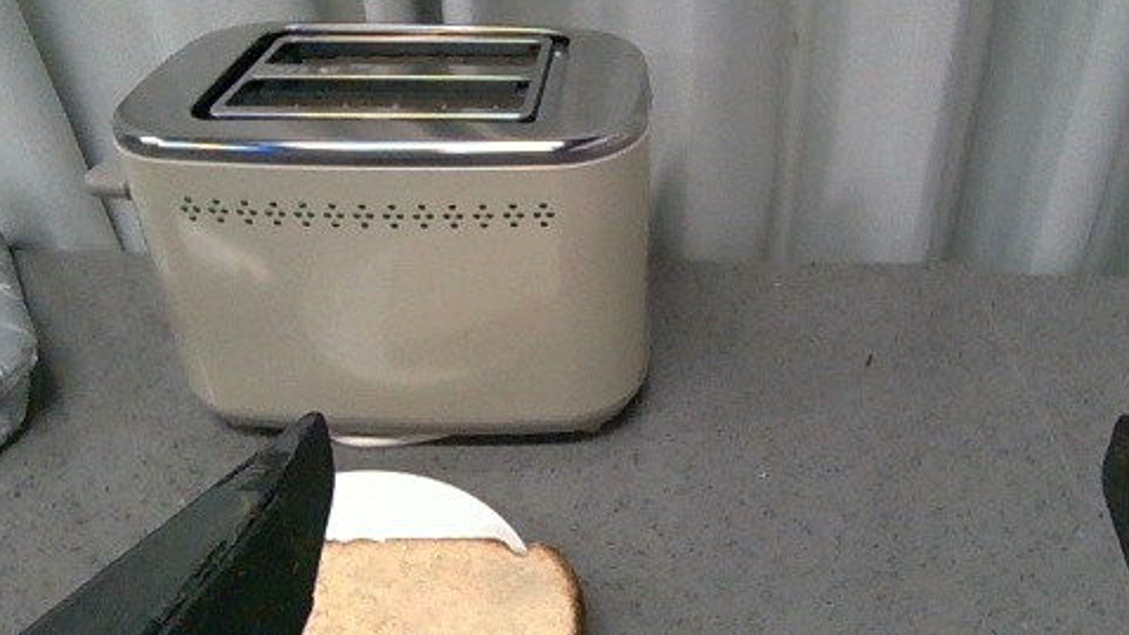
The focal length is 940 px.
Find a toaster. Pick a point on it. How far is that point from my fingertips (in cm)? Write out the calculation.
Where the fingertips would meet: at (696, 440), depth ≈ 10.0 cm
Toaster: at (393, 215), depth ≈ 41.9 cm
Forward = object depth − fingertip depth = 41.9 − 10.0 = 31.9 cm
Right of the fingertips ≈ -11.0 cm
Down from the fingertips ≈ -2.8 cm
Distance = √(forward² + right² + down²) = √(31.9² + (-11.0)² + (-2.8)²) = 33.9 cm
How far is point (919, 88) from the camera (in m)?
0.60
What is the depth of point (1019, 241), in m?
0.67
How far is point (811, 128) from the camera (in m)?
0.66
